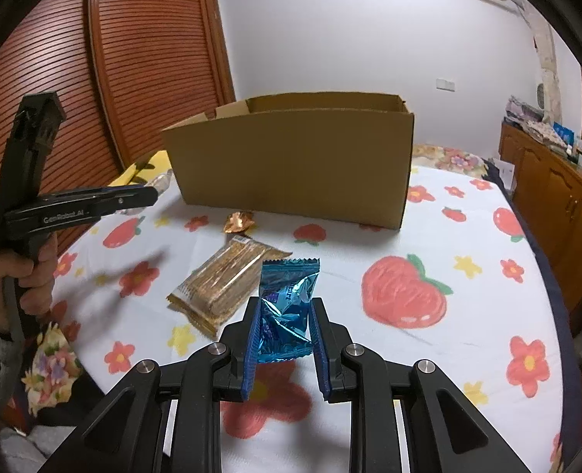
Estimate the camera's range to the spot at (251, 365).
Approximately 8 centimetres
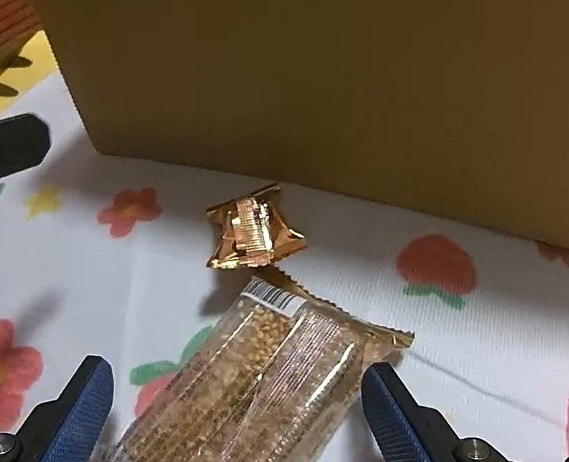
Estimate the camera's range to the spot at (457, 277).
Approximately 15 centimetres
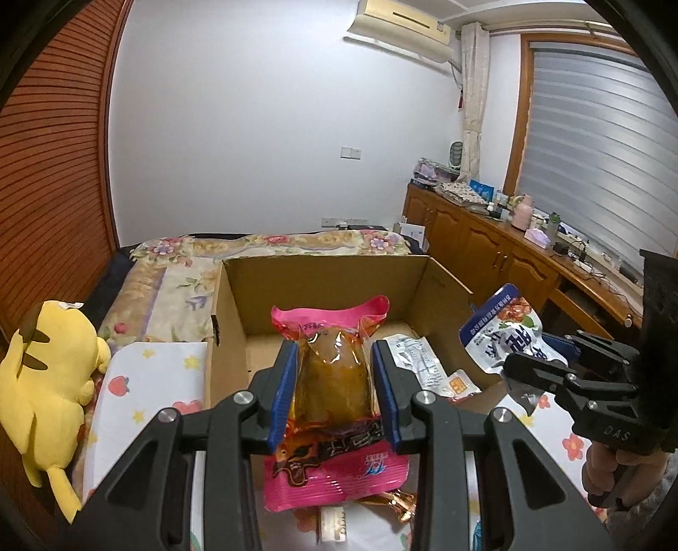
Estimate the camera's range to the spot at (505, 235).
Approximately 128 centimetres
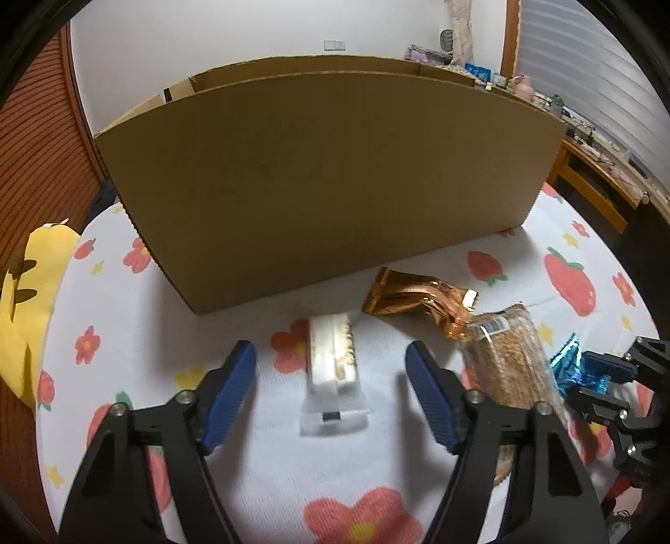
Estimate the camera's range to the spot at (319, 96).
Approximately 7 centimetres
